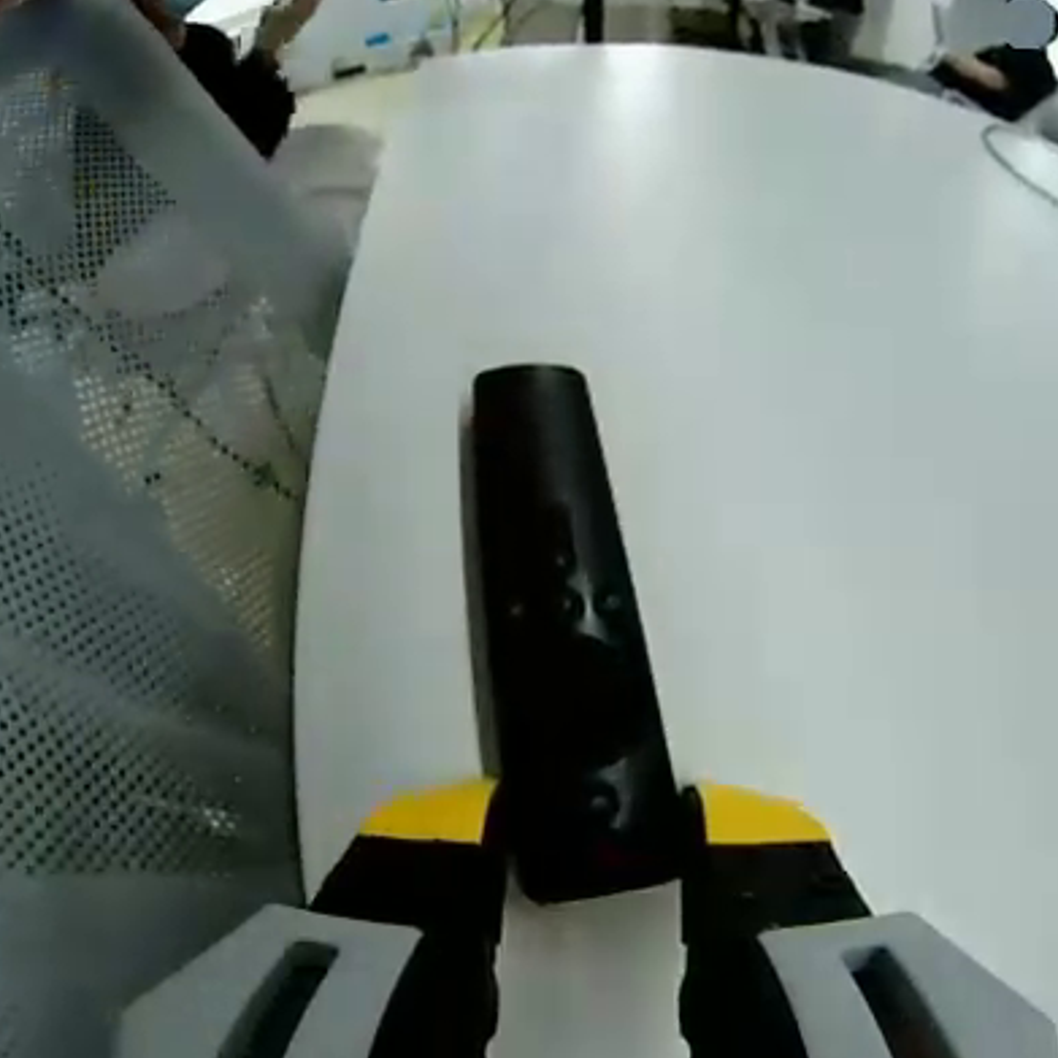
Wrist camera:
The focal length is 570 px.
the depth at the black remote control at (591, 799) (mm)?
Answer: From where the picture was taken, the black remote control at (591, 799) is about 107 mm away.
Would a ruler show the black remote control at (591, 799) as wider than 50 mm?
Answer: no
